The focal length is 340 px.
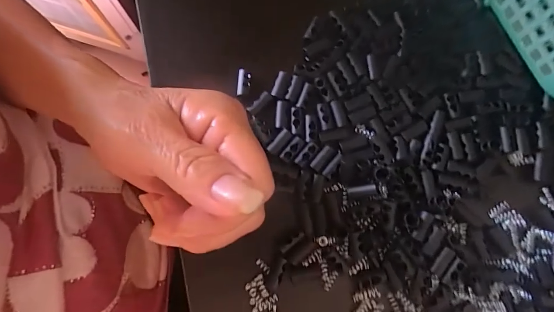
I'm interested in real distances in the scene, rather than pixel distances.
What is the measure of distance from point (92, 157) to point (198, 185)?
0.21 meters

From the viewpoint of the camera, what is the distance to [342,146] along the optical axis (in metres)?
0.21

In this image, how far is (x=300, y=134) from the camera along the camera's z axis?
214mm

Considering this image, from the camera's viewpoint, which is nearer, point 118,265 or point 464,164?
point 464,164

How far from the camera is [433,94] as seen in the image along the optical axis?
8.80 inches

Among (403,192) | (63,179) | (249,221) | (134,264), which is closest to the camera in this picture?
(249,221)

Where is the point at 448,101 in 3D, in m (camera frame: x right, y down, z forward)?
(0.114, -0.037, 0.224)

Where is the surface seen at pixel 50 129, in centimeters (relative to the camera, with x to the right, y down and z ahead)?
(-19.0, -2.2, 28.1)

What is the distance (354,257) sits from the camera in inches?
7.91

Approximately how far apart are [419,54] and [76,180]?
282mm

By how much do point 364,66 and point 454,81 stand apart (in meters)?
0.06

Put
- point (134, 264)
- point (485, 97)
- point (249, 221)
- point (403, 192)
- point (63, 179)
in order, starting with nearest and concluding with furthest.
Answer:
point (249, 221) < point (403, 192) < point (485, 97) < point (63, 179) < point (134, 264)

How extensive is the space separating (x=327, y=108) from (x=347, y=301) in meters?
0.12

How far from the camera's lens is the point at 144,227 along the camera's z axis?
312 millimetres

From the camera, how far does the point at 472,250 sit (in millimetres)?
208

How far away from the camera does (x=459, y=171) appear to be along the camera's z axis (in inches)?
8.41

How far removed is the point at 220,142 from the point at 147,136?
0.03 metres

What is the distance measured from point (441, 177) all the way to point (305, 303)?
116 millimetres

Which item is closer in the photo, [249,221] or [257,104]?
[249,221]

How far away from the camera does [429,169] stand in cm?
21.4

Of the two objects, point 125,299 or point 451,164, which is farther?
point 125,299

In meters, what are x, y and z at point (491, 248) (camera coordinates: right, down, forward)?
(0.136, 0.058, 0.212)

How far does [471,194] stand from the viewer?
0.21m
